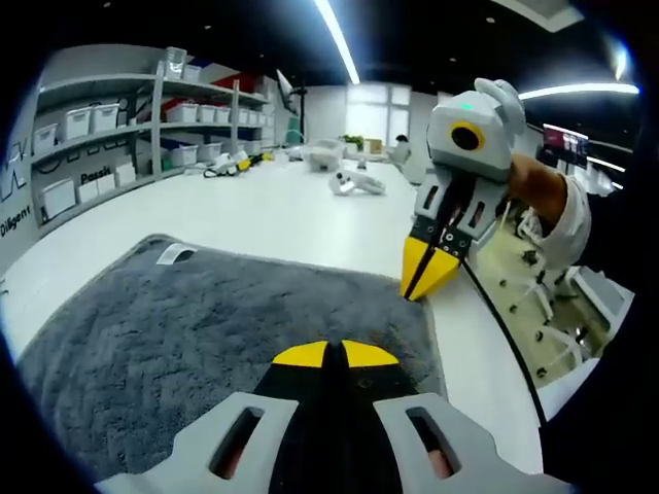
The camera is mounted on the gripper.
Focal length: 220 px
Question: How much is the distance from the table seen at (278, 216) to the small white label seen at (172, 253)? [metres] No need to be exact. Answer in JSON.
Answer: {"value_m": 0.17}

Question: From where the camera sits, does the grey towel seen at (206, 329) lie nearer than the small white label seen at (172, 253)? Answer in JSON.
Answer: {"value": true}

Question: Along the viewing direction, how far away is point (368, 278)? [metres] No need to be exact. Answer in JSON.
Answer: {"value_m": 0.19}

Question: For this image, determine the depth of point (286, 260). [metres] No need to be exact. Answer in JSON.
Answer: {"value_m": 0.21}

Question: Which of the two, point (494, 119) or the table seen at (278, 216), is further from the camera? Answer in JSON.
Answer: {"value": "table seen at (278, 216)"}

